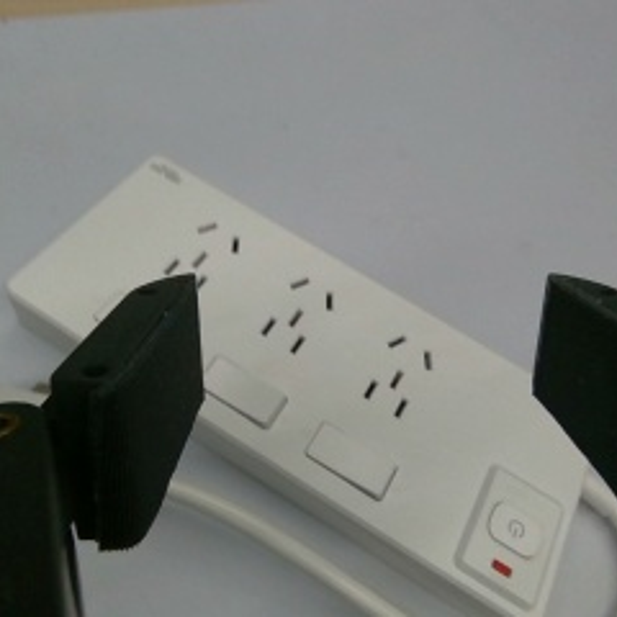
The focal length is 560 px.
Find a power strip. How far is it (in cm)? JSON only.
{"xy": [374, 415], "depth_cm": 20.0}
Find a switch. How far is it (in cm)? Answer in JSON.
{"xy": [340, 453], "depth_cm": 18.9}
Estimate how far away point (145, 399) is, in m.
0.078
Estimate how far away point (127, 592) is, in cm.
17.9
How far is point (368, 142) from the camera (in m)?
0.308
